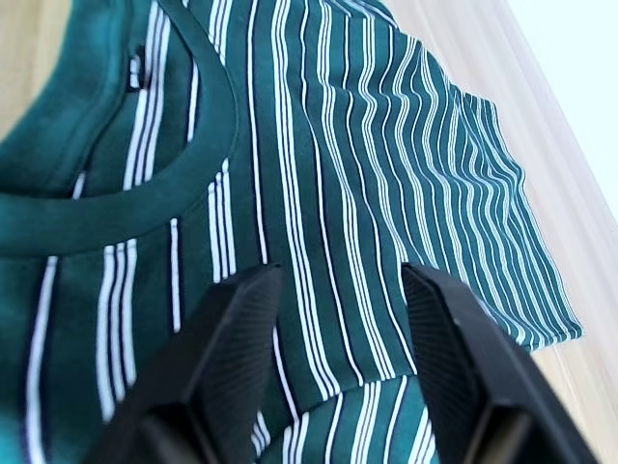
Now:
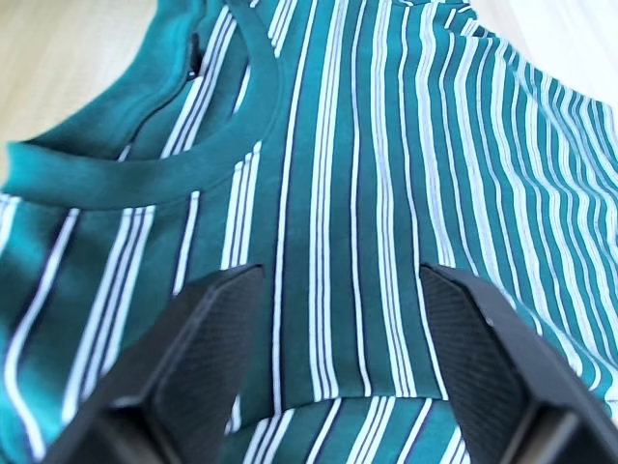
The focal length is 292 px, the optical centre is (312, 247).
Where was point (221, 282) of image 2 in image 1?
on the gripper
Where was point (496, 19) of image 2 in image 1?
out of view
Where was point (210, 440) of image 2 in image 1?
on the gripper
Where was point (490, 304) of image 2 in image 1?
on the gripper
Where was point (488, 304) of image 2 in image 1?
on the gripper
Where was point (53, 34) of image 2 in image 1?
out of view
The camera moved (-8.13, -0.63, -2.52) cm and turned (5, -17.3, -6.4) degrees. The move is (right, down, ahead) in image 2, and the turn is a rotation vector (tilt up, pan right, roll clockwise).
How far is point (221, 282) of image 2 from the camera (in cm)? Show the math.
In image 1: it moves with the camera, so can't triangulate
Estimated depth ≈ 7.3 cm
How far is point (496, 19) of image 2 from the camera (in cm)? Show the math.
In image 1: out of view, so can't triangulate
Estimated depth ≈ 30.7 cm
